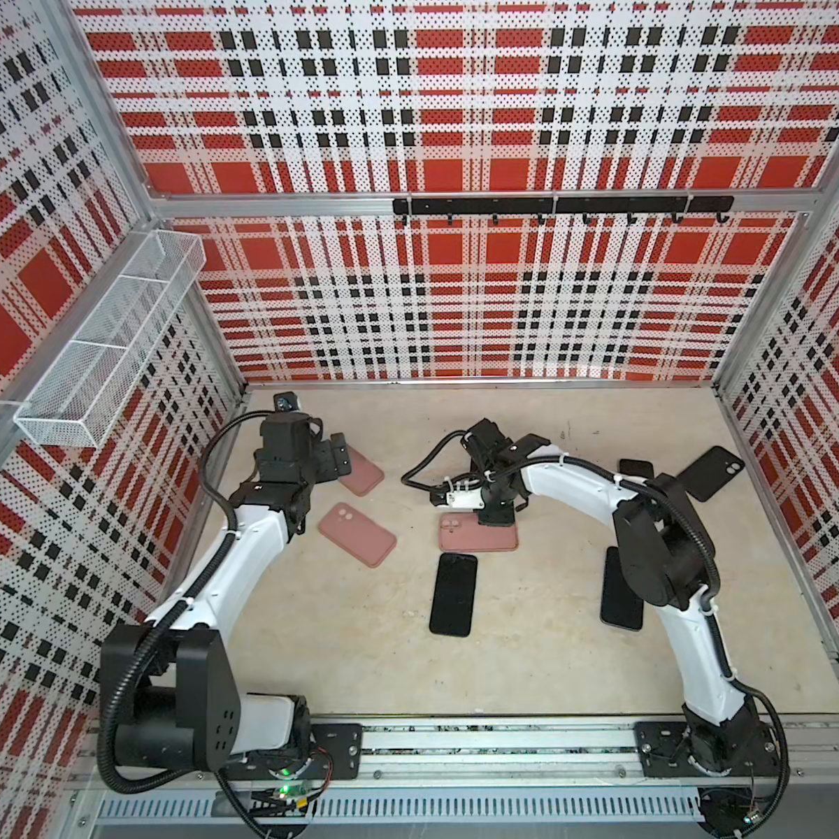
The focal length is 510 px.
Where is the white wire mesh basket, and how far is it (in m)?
(87, 389), 0.711 m
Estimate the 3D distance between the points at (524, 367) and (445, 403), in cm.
22.6
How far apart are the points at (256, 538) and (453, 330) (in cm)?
74.4
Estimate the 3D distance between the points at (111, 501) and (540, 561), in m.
0.73
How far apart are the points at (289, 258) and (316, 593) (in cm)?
64.6
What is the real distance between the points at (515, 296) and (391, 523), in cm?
54.6
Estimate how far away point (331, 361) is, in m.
1.24
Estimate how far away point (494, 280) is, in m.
1.08
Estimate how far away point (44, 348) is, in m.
0.69
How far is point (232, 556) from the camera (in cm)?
51.7
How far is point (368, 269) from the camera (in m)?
1.05
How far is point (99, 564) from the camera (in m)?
0.80
